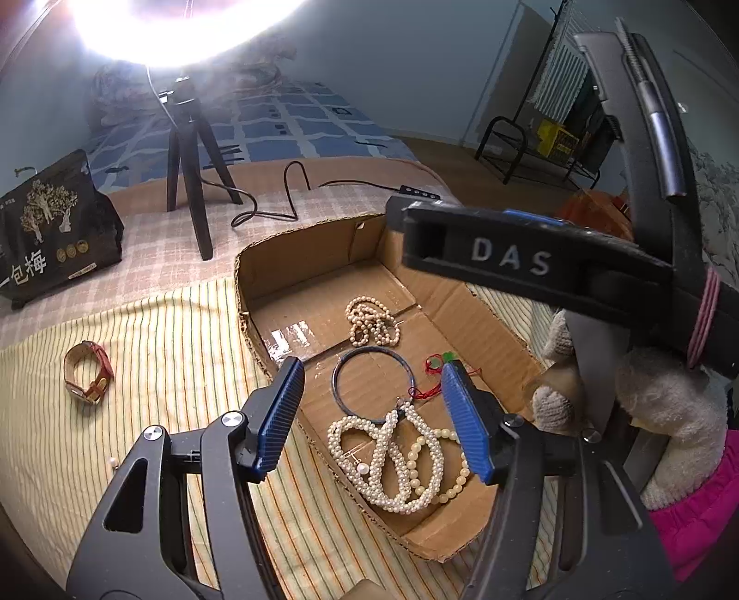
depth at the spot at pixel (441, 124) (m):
1.715
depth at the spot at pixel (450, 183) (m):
1.376
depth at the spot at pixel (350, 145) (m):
0.596
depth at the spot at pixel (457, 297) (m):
0.256
